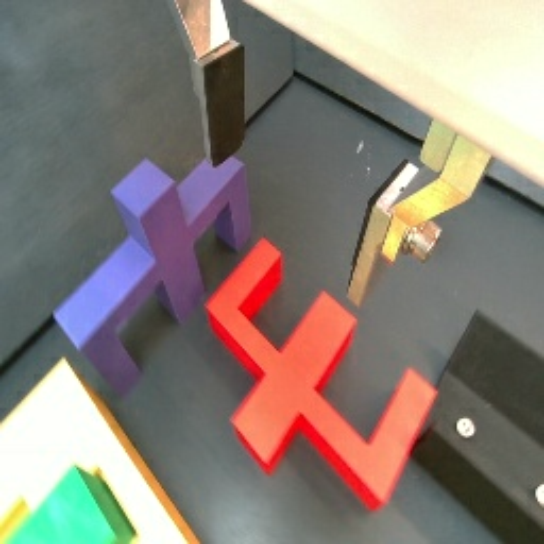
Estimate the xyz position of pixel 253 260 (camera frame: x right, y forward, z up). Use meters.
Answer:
(-0.010, 0.274, 0.009)

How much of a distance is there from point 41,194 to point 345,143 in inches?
11.93

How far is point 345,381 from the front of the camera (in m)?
0.256

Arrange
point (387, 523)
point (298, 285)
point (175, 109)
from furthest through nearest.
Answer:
point (175, 109) → point (298, 285) → point (387, 523)

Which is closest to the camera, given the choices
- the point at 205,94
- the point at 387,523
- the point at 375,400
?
the point at 205,94

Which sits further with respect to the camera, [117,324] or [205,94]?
[117,324]

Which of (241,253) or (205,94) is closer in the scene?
(205,94)

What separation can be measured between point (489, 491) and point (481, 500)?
0.048 ft

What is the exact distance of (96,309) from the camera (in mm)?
216

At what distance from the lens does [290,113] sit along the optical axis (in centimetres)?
40.6

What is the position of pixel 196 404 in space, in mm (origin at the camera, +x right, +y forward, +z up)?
(-53, 254, -75)

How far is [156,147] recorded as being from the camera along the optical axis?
33.2cm

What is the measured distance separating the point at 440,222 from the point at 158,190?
26.2 centimetres

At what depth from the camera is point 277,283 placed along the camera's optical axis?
295mm

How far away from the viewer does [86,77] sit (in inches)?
11.66

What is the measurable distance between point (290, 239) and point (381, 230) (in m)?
0.204

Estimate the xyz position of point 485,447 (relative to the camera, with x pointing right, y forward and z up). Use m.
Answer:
(0.150, 0.225, -0.089)

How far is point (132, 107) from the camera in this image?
319 mm

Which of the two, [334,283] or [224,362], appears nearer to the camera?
[224,362]

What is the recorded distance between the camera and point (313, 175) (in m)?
0.357

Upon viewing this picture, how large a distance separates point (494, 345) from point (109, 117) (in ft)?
1.139

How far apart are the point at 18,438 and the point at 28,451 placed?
0.034ft

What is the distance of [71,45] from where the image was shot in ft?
0.950
